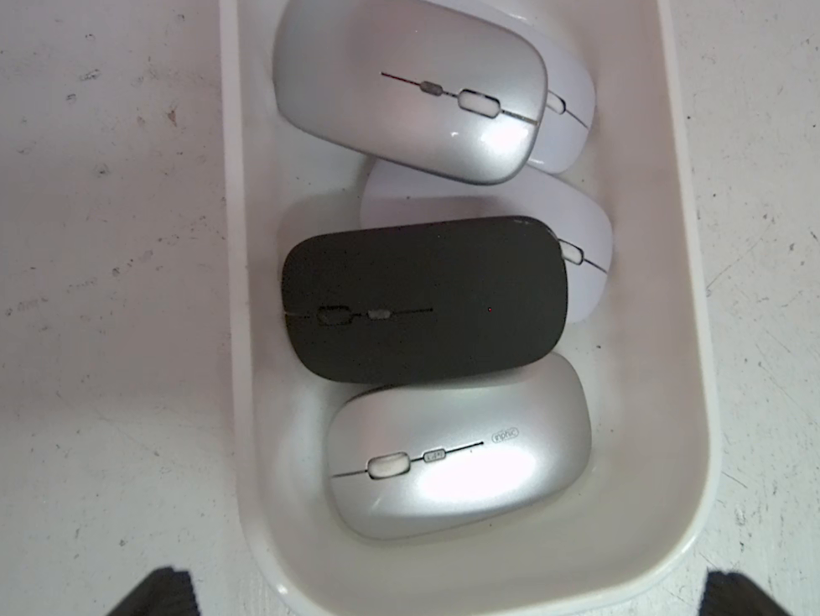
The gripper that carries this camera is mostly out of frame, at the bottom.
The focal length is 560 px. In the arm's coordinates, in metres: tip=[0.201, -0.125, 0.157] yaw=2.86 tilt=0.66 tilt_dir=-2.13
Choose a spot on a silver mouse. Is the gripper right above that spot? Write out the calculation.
Silver mouse: pixel (457, 463)
Spot straight below the gripper: (401, 482)
Gap right in the picture ≈ 0.021 m
Gap up in the picture ≈ 0.006 m
Picture right, in the arm's axes = (cos(yaw), sin(yaw)) = (cos(2.86), sin(2.86)) = (-0.961, 0.278)
Picture up, in the arm's axes = (-sin(yaw), cos(yaw)) = (-0.278, -0.961)
Move = gap right × picture right + gap up × picture up = 0.021 × (-0.961, 0.278) + 0.006 × (-0.278, -0.961) = (-0.022, 0.000) m
Goal = tip + move = (0.201, -0.125) + (-0.022, 0.000) = (0.179, -0.125) m
Length of the move = √((-0.022)² + 0.000²) = 0.022 m
Lined up (within 0.02 m)? 0.022 ≥ 0.02, so no
